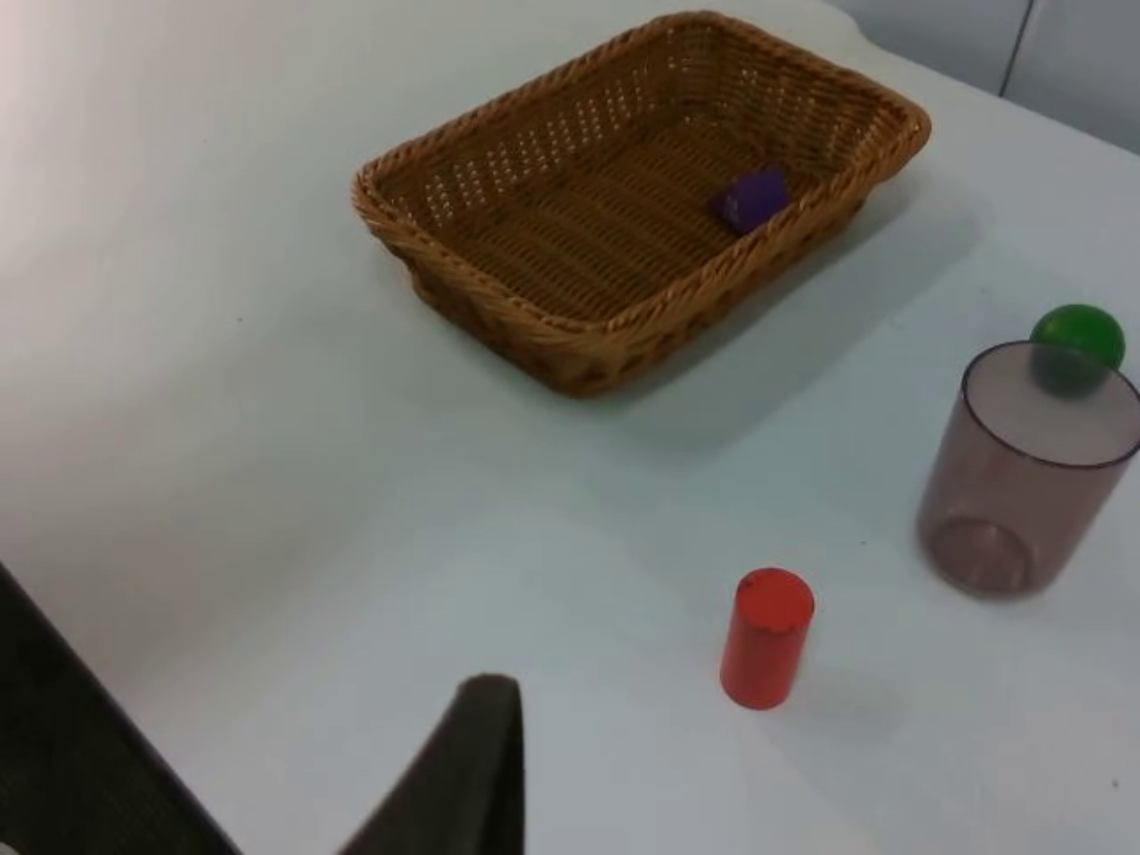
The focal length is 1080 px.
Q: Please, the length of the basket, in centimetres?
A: Around 29.1 cm long.
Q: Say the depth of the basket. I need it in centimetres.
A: The basket sits about 64.4 cm away.
